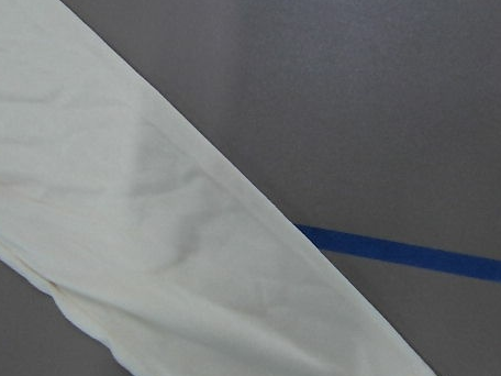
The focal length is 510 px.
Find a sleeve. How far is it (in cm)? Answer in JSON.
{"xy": [17, 122], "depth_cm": 26.1}
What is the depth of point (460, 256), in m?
0.236
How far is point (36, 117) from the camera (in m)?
0.261
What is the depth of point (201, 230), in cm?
24.9
